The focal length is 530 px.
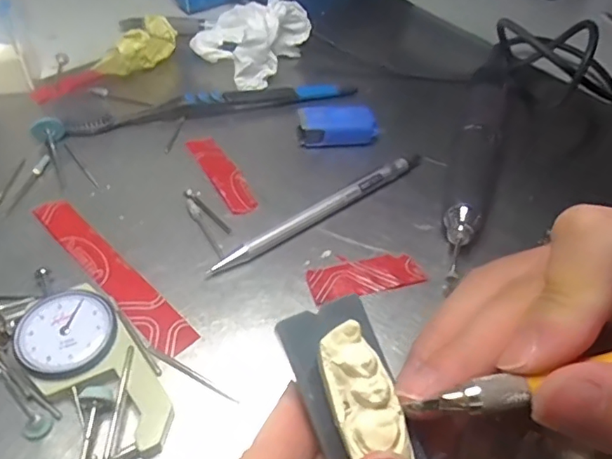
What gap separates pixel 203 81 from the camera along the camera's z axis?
373 millimetres

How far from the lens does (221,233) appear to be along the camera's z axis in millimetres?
264

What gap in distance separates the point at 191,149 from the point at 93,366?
145mm

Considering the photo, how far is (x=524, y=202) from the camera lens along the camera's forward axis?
296 millimetres

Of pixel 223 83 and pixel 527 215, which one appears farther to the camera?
pixel 223 83

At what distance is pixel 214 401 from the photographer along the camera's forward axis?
206mm

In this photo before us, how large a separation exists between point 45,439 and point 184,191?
0.439ft

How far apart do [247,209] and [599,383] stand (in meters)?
0.186

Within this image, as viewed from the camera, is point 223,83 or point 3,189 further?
point 223,83

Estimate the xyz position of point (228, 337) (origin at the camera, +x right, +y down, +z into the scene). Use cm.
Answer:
(-3.3, 4.5, 22.4)

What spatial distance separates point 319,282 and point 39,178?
15.9 centimetres

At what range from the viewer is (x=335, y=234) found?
0.268m

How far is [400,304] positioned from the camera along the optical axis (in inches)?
9.58

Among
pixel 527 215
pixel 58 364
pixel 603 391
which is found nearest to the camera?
pixel 603 391

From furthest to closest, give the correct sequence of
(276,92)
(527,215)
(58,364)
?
(276,92) > (527,215) > (58,364)

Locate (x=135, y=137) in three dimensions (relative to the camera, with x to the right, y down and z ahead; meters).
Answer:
(-0.098, -0.053, 0.309)

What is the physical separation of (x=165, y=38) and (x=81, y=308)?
8.66 inches

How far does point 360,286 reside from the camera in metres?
0.246

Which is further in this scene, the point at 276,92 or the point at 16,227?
the point at 276,92

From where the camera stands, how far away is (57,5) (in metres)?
0.457

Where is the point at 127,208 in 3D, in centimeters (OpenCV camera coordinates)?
(-9.1, -1.1, 27.2)

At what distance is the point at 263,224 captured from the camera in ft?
0.890

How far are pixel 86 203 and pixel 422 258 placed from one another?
6.76 inches
